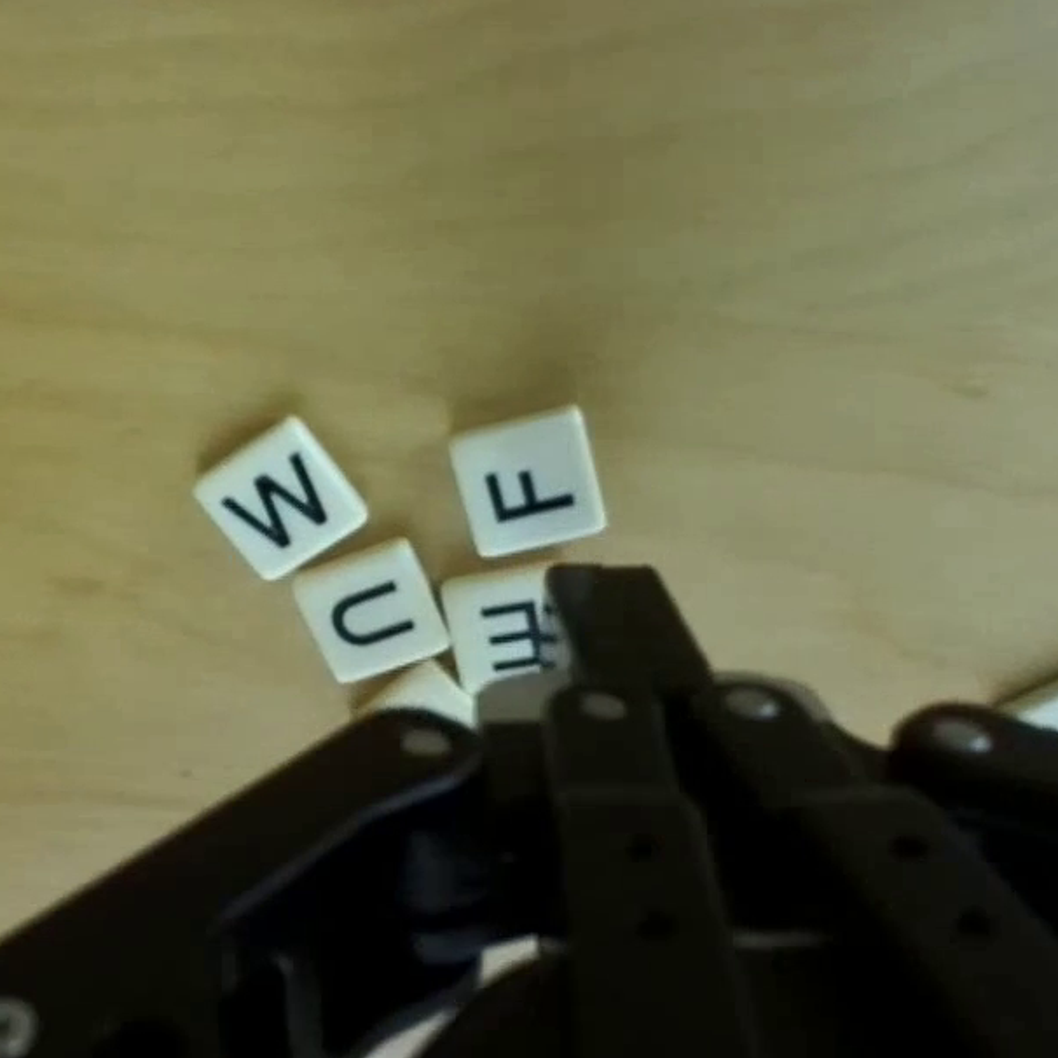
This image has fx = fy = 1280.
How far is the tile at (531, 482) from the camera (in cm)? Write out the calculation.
Actual size ≈ 1.9 cm
Edge pixels: (462, 499), (595, 467)
Apparent size = √((595 − 462)² + (499 − 467)²) = 137 px
Distance = focal length × actual size / apparent size = 1280 × 1.9 / 137 = 17.8 cm
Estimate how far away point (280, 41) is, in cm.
16.1
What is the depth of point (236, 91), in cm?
16.3
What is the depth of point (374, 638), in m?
0.190
